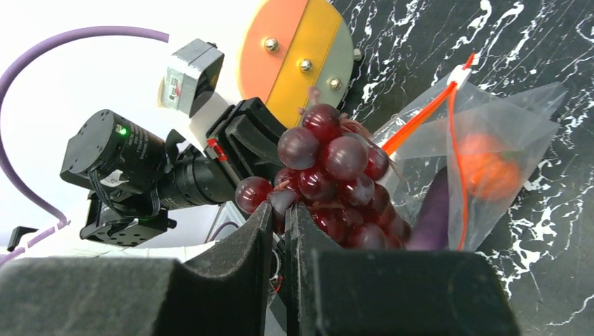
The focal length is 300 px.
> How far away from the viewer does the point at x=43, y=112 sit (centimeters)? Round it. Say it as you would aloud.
sixty-one centimetres
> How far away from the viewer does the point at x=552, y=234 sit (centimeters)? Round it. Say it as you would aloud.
thirty-three centimetres
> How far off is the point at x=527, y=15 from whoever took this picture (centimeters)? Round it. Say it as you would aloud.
forty centimetres
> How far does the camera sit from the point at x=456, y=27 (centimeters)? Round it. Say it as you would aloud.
forty-eight centimetres
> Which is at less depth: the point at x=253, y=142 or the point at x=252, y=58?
the point at x=253, y=142
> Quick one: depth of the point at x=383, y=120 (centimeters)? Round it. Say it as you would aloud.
fifty-four centimetres
